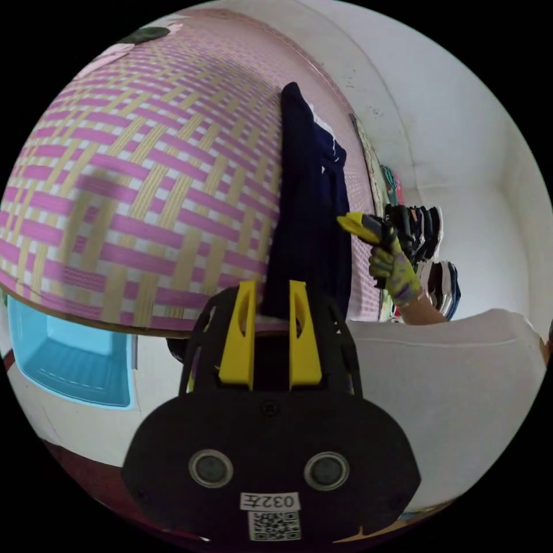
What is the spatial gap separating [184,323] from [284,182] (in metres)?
0.254

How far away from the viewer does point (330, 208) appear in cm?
36.2

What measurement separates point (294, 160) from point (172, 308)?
0.300m

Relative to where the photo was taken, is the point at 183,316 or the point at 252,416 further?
the point at 183,316

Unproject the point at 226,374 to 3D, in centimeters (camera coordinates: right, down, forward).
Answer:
(-2.2, 4.0, 6.2)

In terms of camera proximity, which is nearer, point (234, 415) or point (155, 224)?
point (234, 415)

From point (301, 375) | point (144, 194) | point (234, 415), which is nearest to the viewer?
point (234, 415)

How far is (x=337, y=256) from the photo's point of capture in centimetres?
36.4

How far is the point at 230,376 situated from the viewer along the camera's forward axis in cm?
6.1

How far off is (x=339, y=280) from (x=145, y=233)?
0.368 m

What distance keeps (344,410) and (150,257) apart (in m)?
0.169

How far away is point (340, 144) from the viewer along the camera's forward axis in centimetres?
53.6

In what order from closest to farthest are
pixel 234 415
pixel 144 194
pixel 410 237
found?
pixel 234 415
pixel 144 194
pixel 410 237

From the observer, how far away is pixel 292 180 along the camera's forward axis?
9.92 inches

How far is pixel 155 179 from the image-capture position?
11.3cm

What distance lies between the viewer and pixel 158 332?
0.122m

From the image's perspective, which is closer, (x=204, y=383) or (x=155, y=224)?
(x=204, y=383)

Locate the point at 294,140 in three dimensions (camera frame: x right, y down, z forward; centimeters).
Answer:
(3.1, -27.3, 24.3)

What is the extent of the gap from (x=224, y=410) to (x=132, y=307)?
12.4 cm

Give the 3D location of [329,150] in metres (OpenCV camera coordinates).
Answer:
(0.145, -0.372, 0.357)

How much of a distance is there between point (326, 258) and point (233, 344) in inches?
11.58

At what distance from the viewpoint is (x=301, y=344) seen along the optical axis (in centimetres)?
7.6

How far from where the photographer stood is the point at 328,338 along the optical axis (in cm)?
7.9
